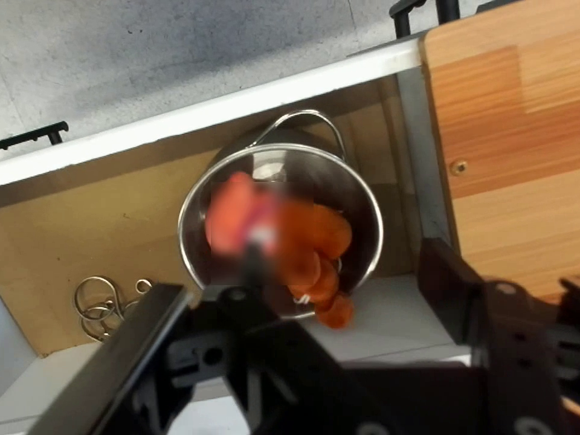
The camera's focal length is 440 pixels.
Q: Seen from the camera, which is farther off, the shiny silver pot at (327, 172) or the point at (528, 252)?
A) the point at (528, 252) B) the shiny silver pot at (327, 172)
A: B
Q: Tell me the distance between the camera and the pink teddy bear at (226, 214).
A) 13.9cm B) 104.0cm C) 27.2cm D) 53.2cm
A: C
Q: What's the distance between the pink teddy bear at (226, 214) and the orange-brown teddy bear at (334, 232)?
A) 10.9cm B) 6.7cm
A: B
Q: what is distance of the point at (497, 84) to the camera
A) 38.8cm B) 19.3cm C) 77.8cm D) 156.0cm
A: B
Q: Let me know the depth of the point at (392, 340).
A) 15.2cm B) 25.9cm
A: B
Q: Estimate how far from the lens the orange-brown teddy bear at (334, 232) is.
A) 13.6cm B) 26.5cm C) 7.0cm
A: B
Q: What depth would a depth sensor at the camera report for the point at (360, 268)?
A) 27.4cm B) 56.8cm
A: A
